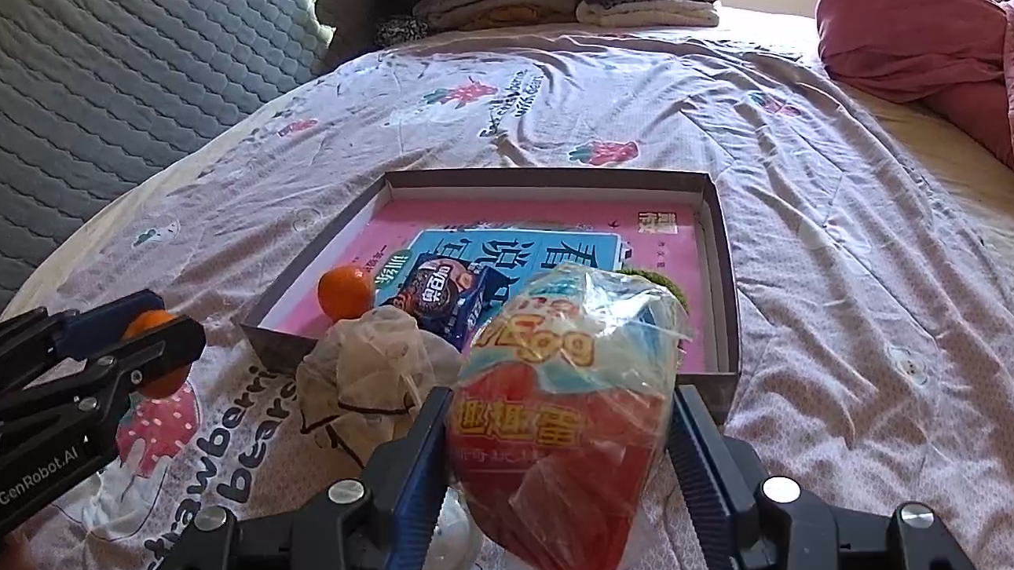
(1) Determine the physical width of the snack bag at (559, 416). (in millimetres)
Solution: ~44mm.
(2) How far does the camera sit from the Oreo packet at (445, 292)? (in millimetres)
Solution: ~285mm.
